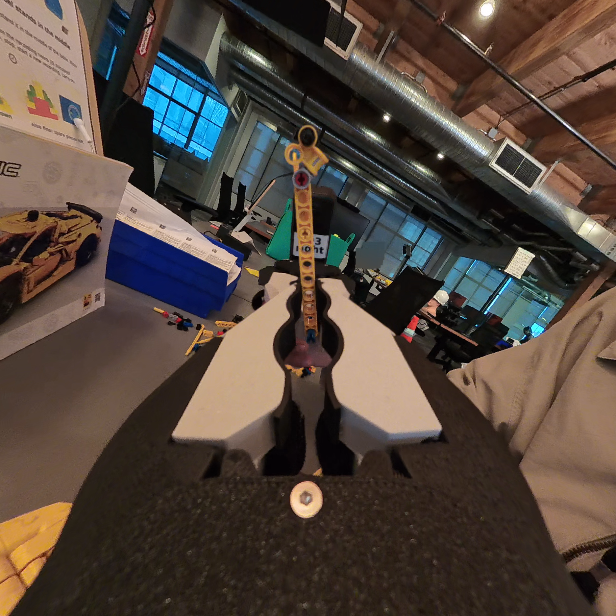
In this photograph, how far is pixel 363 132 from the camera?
190.03 inches

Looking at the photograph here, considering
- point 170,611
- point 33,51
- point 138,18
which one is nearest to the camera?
point 170,611

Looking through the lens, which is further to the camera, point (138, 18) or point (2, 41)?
point (138, 18)

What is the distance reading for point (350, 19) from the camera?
8.889 feet

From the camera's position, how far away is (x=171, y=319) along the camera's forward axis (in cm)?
44.5

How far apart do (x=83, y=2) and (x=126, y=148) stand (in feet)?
15.956

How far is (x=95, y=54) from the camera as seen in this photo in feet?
14.014

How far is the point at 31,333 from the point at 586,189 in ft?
19.567

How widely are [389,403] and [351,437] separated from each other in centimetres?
1.3

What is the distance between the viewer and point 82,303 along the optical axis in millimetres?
343

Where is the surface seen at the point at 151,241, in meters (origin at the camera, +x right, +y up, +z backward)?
(-0.246, 0.105, -0.436)

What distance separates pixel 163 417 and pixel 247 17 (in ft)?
19.491

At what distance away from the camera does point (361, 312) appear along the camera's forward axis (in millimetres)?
108

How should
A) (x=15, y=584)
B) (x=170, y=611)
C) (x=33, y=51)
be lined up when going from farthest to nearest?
(x=33, y=51) > (x=15, y=584) > (x=170, y=611)

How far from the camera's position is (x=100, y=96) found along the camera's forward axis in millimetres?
993

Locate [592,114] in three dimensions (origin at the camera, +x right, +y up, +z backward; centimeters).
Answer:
(312.8, 211.9, -294.6)

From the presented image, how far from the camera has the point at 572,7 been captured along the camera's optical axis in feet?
7.046

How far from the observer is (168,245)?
440 millimetres

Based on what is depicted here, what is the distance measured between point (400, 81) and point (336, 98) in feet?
6.969

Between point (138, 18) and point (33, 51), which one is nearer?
point (33, 51)

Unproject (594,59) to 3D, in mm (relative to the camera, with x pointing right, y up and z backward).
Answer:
(2597, 2241, -2436)

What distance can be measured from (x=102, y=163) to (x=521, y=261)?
13.361 ft

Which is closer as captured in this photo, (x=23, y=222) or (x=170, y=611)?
(x=170, y=611)
